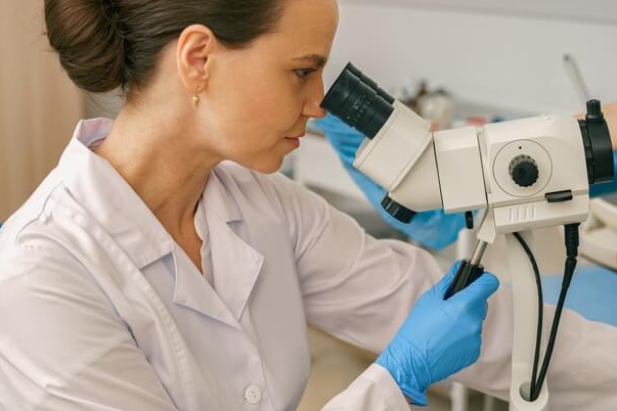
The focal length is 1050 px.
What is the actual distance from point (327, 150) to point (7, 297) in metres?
2.31

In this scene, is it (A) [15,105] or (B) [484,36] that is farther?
(A) [15,105]

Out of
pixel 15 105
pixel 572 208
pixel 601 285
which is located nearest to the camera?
pixel 572 208

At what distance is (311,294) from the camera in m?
1.53

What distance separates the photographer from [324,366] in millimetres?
3459

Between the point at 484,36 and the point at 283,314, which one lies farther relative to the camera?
the point at 484,36

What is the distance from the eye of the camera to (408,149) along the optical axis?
1.06m

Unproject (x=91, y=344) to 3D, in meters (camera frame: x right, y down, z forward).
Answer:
(-0.23, 0.15, 1.14)

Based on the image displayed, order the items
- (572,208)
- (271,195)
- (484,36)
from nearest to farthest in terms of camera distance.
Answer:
1. (572,208)
2. (271,195)
3. (484,36)

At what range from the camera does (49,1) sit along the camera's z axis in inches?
53.1

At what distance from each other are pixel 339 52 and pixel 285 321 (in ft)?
8.95

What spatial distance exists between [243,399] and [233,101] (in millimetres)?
376

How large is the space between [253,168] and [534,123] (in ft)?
1.41

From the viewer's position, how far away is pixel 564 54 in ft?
10.4

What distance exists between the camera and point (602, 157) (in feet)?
3.38

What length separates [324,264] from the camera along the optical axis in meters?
1.50

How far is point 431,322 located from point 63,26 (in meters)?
0.58

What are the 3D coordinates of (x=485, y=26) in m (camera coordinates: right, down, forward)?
(0.58, -0.59, 3.41)

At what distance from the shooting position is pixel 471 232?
226 centimetres

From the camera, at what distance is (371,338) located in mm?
1516

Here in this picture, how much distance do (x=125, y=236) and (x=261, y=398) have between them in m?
0.27

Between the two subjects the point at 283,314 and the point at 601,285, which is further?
the point at 601,285

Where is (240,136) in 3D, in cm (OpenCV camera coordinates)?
(-8, -8, 130)
